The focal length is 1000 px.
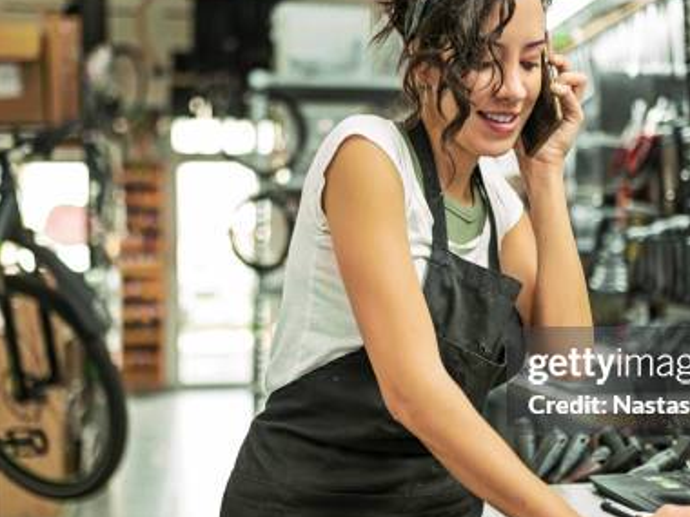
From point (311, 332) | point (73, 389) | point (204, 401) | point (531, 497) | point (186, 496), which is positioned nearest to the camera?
point (531, 497)

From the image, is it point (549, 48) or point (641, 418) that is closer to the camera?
point (549, 48)

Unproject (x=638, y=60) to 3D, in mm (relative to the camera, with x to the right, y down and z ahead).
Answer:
(1204, -814, 4050)

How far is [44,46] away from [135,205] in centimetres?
558

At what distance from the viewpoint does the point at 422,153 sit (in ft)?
3.80

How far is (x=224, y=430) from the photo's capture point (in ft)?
24.1

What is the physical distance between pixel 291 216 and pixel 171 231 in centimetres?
449

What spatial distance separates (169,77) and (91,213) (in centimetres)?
527

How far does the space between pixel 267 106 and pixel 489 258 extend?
4.78 meters

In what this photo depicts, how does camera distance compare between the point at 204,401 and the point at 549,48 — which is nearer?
the point at 549,48

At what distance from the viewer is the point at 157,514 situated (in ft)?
14.8

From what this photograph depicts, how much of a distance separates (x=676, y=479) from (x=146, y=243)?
29.2ft

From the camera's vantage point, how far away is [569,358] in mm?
1356

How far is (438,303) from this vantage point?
1133 millimetres

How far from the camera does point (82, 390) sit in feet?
12.8

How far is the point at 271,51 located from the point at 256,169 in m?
2.85

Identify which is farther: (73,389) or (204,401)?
(204,401)

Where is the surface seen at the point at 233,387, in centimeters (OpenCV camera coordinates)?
(-109, 126, 990)

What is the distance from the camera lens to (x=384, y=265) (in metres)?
1.01

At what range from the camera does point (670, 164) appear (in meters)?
3.47

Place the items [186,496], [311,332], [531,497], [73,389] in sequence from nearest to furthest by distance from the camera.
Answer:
[531,497], [311,332], [73,389], [186,496]

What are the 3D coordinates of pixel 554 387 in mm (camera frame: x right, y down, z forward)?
(317, 195, 1499)

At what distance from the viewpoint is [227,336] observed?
395 inches
